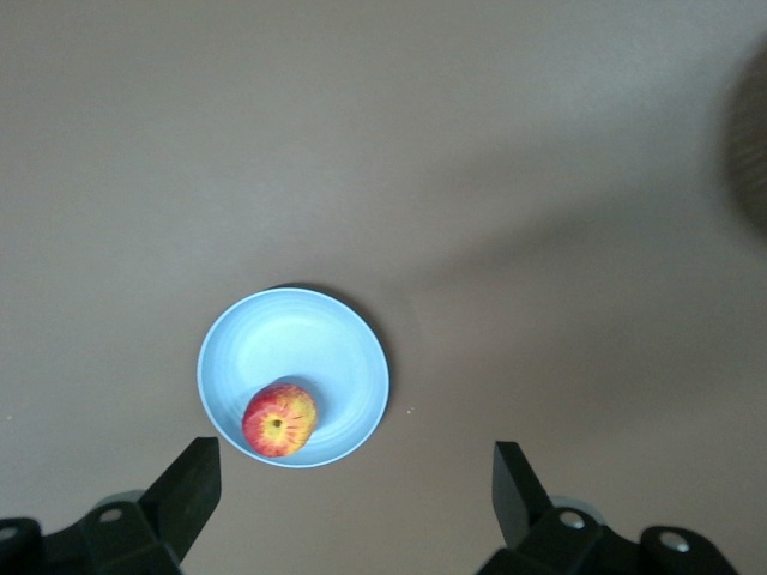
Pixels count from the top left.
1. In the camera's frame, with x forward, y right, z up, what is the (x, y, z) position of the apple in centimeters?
(45.1, -10.3, -11.8)
